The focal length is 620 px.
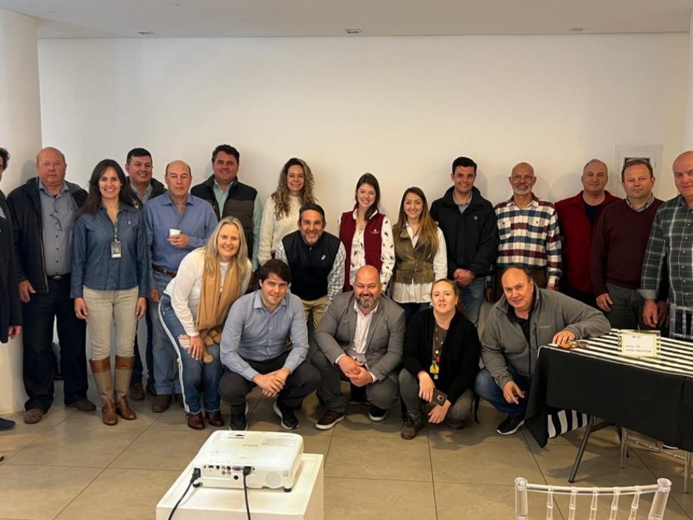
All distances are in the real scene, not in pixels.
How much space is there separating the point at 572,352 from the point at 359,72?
109 inches

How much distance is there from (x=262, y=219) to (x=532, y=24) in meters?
2.34

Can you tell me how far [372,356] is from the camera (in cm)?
383

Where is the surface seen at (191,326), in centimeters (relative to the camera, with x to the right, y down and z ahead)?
(-91, 39, 362)

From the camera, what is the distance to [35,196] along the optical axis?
12.2 feet

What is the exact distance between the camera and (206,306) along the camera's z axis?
3.62 m

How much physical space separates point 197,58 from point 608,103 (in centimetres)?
314

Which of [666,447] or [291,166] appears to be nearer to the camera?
[666,447]

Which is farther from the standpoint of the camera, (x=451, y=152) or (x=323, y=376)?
(x=451, y=152)

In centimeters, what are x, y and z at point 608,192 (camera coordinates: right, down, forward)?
(193, -50, 454)

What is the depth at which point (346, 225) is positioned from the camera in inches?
167

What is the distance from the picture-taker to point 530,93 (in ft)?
15.2

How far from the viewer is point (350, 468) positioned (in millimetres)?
3189

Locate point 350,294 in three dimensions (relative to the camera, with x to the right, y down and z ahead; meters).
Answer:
(0.03, 0.22, 3.85)

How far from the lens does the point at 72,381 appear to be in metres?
4.00

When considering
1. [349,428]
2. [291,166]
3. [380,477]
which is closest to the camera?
[380,477]

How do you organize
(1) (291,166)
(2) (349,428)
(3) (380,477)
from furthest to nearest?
(1) (291,166) > (2) (349,428) > (3) (380,477)

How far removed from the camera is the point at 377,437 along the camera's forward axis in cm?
361

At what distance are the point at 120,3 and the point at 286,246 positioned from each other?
72.0 inches

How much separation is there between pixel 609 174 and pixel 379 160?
5.69 feet

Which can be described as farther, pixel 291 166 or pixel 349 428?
pixel 291 166

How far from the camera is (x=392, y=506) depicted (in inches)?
110

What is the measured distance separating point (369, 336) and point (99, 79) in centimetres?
299
